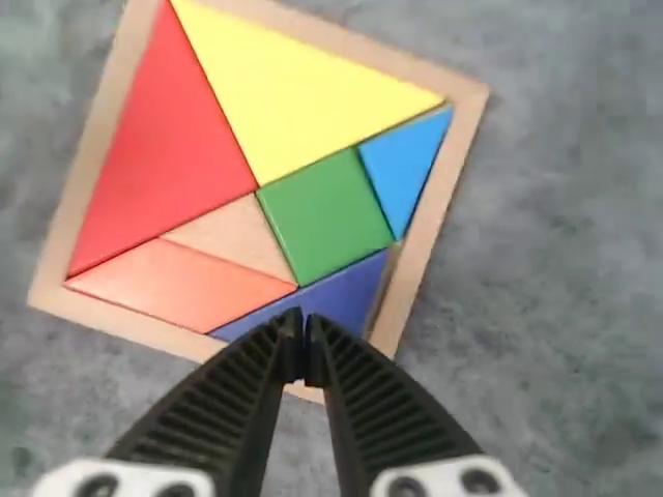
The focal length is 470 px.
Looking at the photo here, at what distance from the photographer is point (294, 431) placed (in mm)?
171

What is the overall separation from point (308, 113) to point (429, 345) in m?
0.093

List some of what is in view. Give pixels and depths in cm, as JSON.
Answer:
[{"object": "orange parallelogram", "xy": [175, 286], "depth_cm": 16.4}, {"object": "small tan triangle", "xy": [233, 239], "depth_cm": 16.6}, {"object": "red triangle", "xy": [155, 155], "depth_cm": 16.3}, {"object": "green square", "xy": [321, 212], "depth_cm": 16.4}, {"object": "dark blue triangle", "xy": [333, 294], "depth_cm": 16.5}, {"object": "light blue triangle", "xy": [399, 171], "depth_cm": 16.5}]

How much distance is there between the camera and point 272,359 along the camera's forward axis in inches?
4.24

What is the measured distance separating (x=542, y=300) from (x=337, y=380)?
10.4 cm

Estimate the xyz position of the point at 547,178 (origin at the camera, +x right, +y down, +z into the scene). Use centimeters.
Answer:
(8.0, -2.3, 17.1)

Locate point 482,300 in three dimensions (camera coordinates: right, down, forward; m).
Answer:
(0.057, 0.021, 0.171)

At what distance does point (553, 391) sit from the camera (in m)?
0.171

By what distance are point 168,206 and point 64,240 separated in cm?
3.8

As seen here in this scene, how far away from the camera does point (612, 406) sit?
0.561 feet

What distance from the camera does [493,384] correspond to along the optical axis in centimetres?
17.1

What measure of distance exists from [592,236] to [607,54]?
0.067m

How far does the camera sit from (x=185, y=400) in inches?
3.65

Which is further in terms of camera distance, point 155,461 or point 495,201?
point 495,201

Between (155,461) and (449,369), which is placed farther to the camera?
(449,369)

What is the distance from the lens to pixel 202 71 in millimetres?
164

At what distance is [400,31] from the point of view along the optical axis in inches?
6.75
